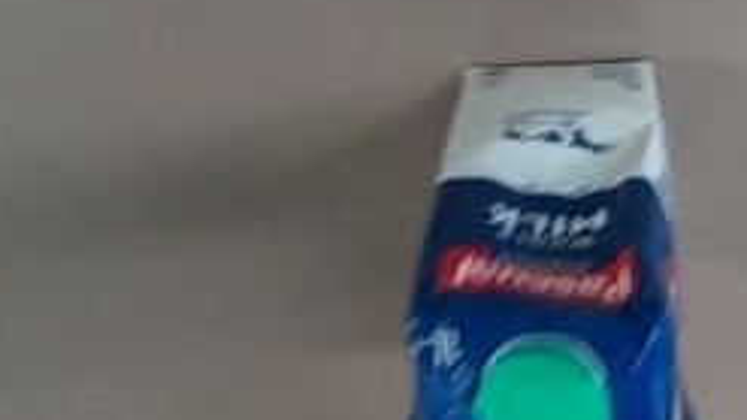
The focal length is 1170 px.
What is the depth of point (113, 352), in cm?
53.1
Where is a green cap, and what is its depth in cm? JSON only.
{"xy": [539, 409], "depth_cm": 30.0}
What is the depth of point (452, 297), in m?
0.314
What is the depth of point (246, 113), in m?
0.482
